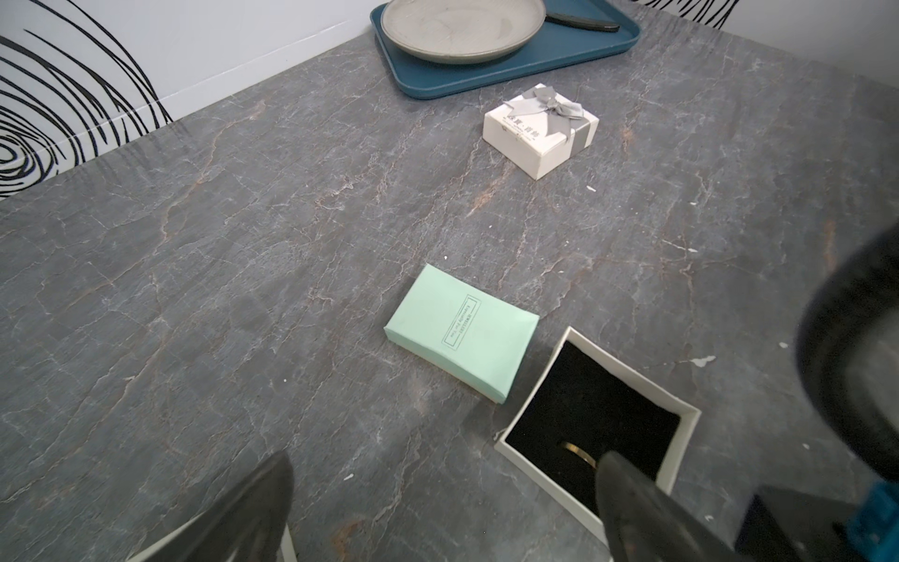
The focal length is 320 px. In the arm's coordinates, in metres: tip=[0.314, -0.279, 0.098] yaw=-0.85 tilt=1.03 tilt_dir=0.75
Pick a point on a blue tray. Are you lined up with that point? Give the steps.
Blue tray: pixel (560, 57)
Where the gripper would land if it went straight down: (453, 477)
Offset right in the image ≈ 0.127 m
Offset up in the image ≈ 0.390 m
Image right, in the arm's axes = (cos(yaw), sin(yaw)) = (cos(-0.85), sin(-0.85)) = (0.660, -0.751)
Image up, in the arm's axes = (-sin(yaw), cos(yaw)) = (0.751, 0.660)
Move = offset right · image right + offset up · image up = 0.127 · (0.660, -0.751) + 0.390 · (0.751, 0.660) = (0.377, 0.162) m
Target = tip + move = (0.314, -0.279) + (0.377, 0.162) = (0.691, -0.117) m
Length of the move = √(0.377² + 0.162²) = 0.410 m
Lined up (within 0.02 m)? 0.410 ≥ 0.02, so no
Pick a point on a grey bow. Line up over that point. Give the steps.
Grey bow: pixel (561, 109)
Where the gripper would land if it went straight down: (453, 477)
Offset right in the image ≈ 0.103 m
Offset up in the image ≈ 0.273 m
Image right, in the arm's axes = (cos(yaw), sin(yaw)) = (cos(-0.85), sin(-0.85)) = (0.660, -0.751)
Image up, in the arm's axes = (-sin(yaw), cos(yaw)) = (0.751, 0.660)
Move = offset right · image right + offset up · image up = 0.103 · (0.660, -0.751) + 0.273 · (0.751, 0.660) = (0.273, 0.103) m
Target = tip + move = (0.314, -0.279) + (0.273, 0.103) = (0.587, -0.176) m
Length of the move = √(0.273² + 0.103²) = 0.292 m
Already lined up (within 0.02 m)? 0.292 ≥ 0.02, so no
